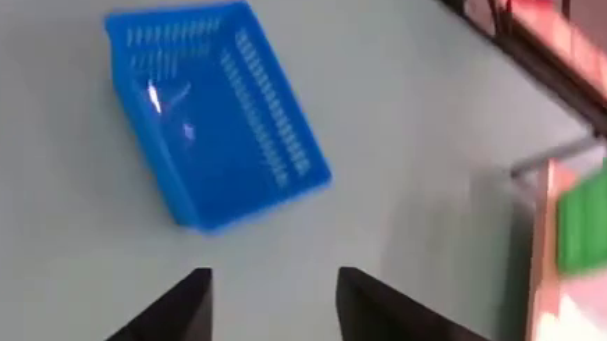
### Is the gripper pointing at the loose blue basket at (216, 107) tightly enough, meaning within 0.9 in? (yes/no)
no

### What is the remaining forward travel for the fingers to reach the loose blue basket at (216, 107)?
The loose blue basket at (216, 107): 26.4 cm.

